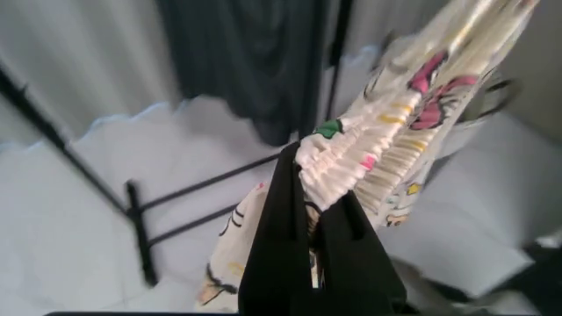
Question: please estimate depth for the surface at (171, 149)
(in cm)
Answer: 121.5 centimetres

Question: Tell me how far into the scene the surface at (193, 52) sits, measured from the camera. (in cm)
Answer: 74.4 centimetres

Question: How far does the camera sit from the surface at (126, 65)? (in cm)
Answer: 117.0 centimetres

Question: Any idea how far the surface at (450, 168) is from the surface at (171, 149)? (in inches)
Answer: 46.0 inches

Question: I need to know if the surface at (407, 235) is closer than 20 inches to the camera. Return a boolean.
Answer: False

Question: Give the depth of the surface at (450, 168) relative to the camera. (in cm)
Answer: 117.0 centimetres

